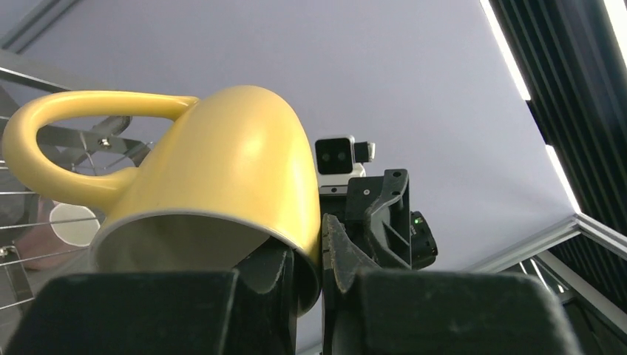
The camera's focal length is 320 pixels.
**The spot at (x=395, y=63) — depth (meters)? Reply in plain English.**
The spot at (x=395, y=63) sits 0.68 metres from the camera.

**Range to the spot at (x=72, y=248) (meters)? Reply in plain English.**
Measured from the camera, the spot at (x=72, y=248) is 0.51 metres away.

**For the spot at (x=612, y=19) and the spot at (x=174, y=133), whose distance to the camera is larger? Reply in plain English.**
Of the spot at (x=612, y=19) and the spot at (x=174, y=133), the one farther from the camera is the spot at (x=612, y=19).

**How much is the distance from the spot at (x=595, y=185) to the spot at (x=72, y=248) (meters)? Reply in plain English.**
As the crow flies, the spot at (x=595, y=185) to the spot at (x=72, y=248) is 3.62 metres.

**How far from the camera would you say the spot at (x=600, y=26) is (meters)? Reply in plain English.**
The scene depth at the spot at (x=600, y=26) is 1.94 metres.

